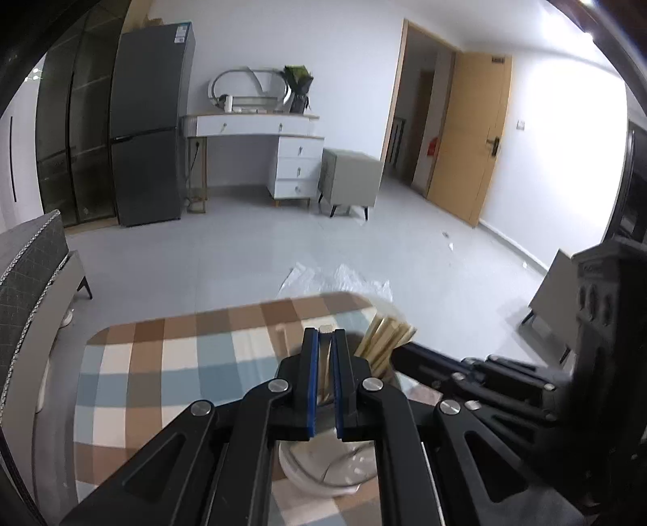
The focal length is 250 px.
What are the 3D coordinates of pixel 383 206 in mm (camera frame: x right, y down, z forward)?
(589, -677, 2303)

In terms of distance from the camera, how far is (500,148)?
5.876 feet

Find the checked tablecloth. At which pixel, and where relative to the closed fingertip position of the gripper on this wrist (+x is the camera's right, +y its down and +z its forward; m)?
(162,364), offset (-0.254, 0.105, 0.188)

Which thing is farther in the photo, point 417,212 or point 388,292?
point 417,212

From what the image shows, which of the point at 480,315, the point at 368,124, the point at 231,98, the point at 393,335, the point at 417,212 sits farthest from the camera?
the point at 417,212

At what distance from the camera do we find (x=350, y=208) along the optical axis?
6.821 ft

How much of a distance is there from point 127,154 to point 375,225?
6.013 ft

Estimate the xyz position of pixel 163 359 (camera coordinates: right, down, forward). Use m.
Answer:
(-0.257, 0.135, 0.327)

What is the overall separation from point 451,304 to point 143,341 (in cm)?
126.7

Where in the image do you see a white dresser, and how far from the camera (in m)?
[291,162], 1.646 m

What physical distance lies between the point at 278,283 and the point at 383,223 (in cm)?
112.9

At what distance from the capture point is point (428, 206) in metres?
2.659

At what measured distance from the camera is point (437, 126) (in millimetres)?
2512

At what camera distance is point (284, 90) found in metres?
1.610

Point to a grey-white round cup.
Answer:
(324, 478)

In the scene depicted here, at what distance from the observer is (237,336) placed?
0.399 metres

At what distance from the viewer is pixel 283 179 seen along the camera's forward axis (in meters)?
1.694

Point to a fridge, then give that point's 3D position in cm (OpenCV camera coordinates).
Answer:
[150, 121], at (-104.1, -93.1, 101.7)

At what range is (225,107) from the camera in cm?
128.7

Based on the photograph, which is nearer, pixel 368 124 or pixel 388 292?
pixel 388 292

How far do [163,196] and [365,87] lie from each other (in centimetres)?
193.7
